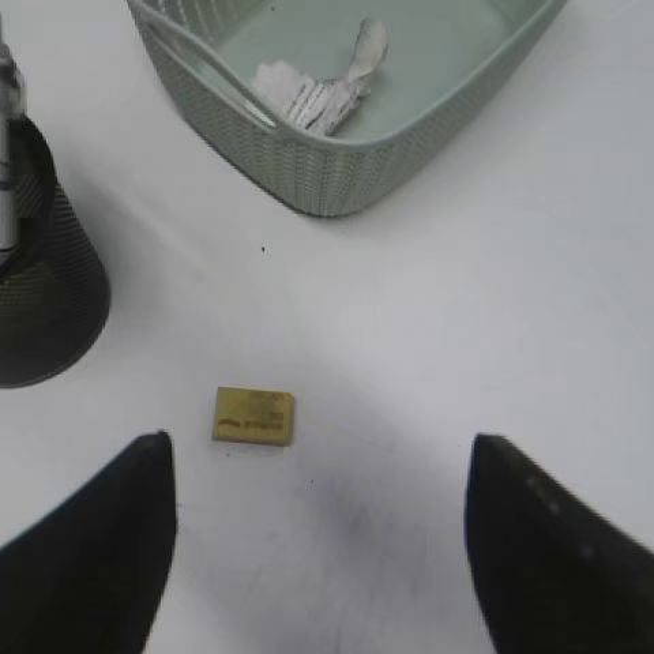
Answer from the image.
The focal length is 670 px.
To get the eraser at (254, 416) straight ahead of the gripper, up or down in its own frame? Down.
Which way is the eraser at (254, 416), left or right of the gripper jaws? Left.
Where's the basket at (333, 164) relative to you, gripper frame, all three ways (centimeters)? 0.7 cm to the right / 3.3 cm up / 15.8 cm forward.
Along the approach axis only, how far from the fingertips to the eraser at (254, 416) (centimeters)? 14.8 cm.
